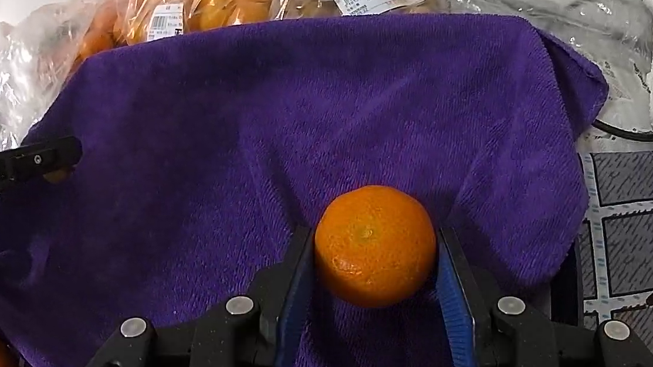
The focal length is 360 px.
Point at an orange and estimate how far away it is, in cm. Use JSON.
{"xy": [375, 239], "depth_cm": 10.5}
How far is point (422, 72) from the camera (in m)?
0.17
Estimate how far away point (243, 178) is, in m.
0.17
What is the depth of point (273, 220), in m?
0.15
